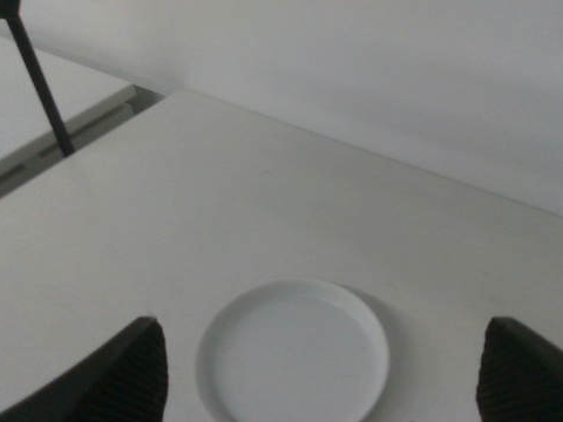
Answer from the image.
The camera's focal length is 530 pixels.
Q: Can you tell how far pixel (27, 247) is from the camera? [inches] Tell me briefly.
A: Roughly 26.7 inches from the viewpoint.
Q: Would you say pixel (314, 156) is behind pixel (176, 298), depth-wise, from the camera's view? (yes/no)
A: yes
Q: Pixel (53, 383): more than 2 inches from the lens or not? (yes/no)
A: yes
Q: am i right that pixel (517, 365) is further from camera than pixel (549, 182)
(yes/no)
A: no
Q: How far apart are pixel (517, 365) and pixel (549, 182) in real space, point to point? [inches] Tell me briefly.
A: Straight line: 23.7 inches.
Q: How much distance separates the camera from pixel (85, 115)? [inches] Tell me briefly.
A: 37.5 inches.
